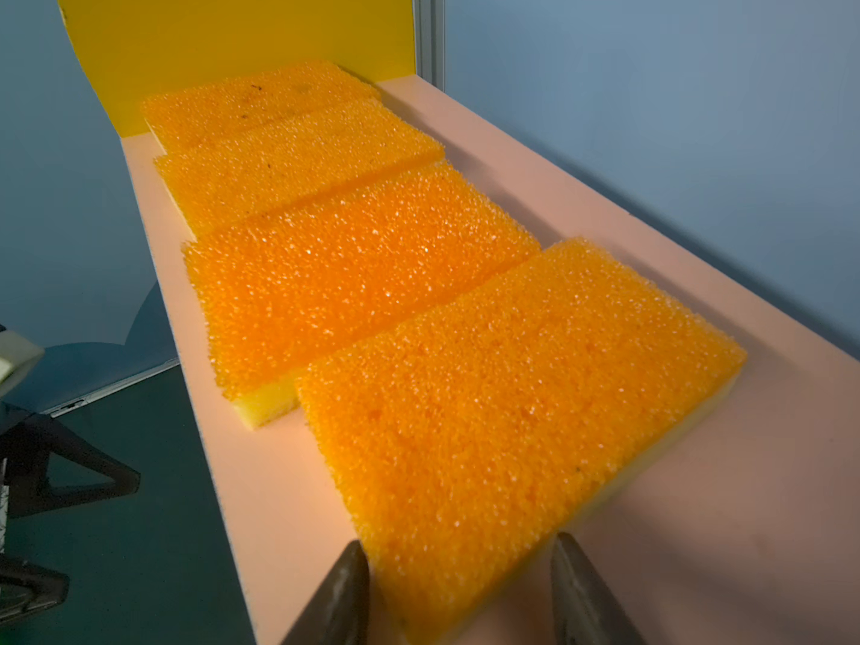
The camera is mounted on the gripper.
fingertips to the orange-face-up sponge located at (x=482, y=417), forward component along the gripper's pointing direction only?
Close to 2.0 cm.
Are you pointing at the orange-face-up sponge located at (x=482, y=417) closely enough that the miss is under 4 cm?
Yes.
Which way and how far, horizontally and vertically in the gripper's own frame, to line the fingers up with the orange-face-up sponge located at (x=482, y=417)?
It's 0.9 cm right and 2.2 cm up in the gripper's frame.
